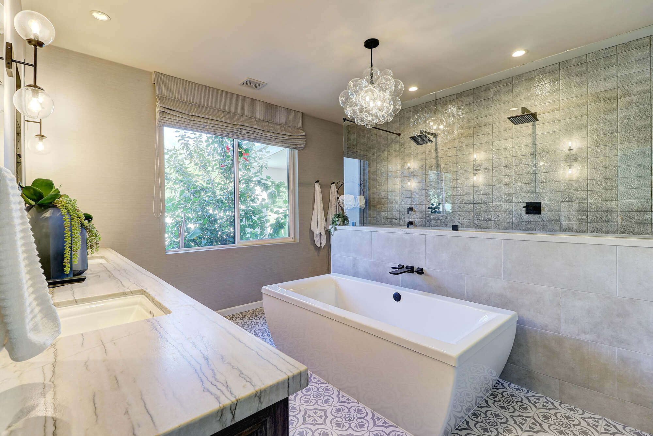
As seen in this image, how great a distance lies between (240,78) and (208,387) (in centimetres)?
323

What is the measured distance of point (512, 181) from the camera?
2594 mm

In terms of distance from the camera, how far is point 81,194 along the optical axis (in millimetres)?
2643

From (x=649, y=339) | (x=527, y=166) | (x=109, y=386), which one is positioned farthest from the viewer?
(x=527, y=166)

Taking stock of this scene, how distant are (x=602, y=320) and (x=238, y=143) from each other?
365cm

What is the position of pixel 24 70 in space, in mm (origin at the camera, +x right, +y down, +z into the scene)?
(-2073, -1013, 2119)

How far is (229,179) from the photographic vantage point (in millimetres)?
3689

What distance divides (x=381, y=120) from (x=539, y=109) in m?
1.27

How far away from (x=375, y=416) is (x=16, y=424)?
5.94ft

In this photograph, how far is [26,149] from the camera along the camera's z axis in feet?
7.77

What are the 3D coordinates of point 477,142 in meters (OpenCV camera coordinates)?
(1.32, -0.66, 2.70)

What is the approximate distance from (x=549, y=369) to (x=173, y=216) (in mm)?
3465

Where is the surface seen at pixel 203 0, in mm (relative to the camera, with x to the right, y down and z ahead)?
(-804, -1423, 2021)

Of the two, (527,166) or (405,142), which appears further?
(405,142)

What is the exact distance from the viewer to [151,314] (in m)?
1.00

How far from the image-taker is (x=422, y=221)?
2.89 meters

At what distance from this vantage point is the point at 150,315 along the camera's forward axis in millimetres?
1008

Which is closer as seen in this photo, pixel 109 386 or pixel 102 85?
pixel 109 386

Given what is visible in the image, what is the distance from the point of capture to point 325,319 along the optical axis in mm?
2004

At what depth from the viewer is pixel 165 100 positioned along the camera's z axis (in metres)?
3.06

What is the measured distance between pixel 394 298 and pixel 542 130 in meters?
1.78

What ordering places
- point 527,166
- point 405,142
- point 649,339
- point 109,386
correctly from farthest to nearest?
point 405,142, point 527,166, point 649,339, point 109,386

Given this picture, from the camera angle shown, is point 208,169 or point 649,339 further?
point 208,169
